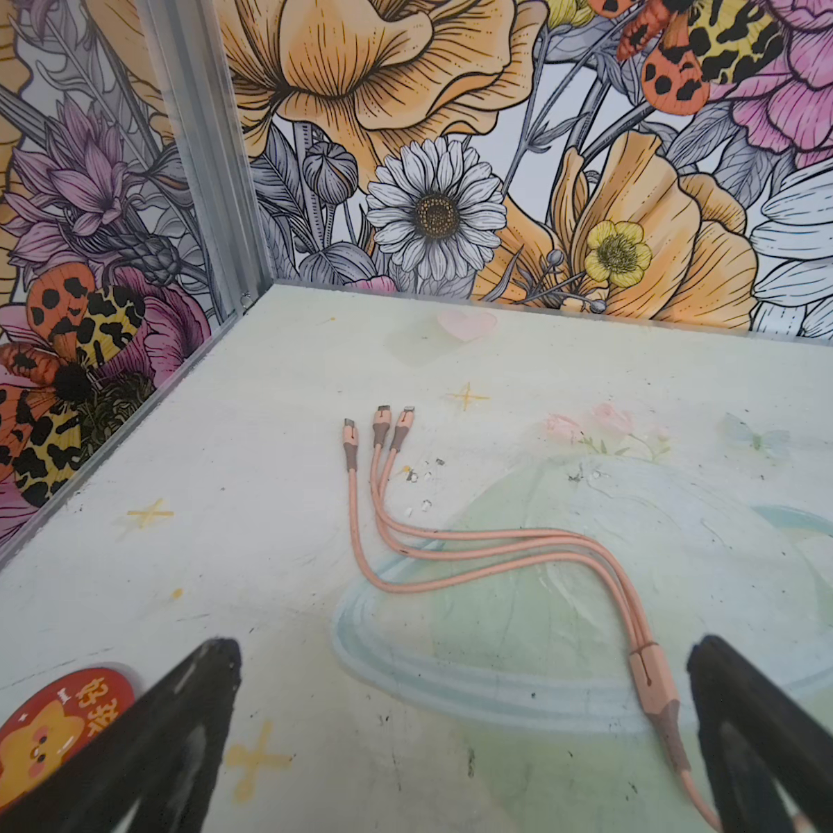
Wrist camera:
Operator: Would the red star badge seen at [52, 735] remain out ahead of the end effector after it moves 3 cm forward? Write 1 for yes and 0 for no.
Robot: 1
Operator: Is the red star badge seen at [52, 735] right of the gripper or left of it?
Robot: My answer: left.
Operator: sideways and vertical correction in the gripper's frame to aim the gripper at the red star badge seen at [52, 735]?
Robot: It's 14.9 cm to the left and 9.1 cm down in the gripper's frame.
